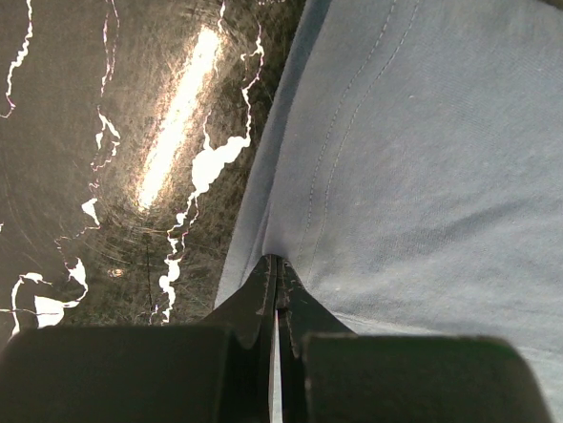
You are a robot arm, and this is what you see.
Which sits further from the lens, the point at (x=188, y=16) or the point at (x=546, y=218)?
the point at (x=546, y=218)
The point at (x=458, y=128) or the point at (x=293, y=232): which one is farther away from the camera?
the point at (x=293, y=232)
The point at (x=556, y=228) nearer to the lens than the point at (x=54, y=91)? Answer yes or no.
no
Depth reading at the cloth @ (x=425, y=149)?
5.2 inches
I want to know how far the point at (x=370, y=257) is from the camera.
6.1 inches
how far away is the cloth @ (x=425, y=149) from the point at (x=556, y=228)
2.8 inches
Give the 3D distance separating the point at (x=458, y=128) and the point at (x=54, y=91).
5.4 inches
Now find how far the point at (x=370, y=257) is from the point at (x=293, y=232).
1.4 inches
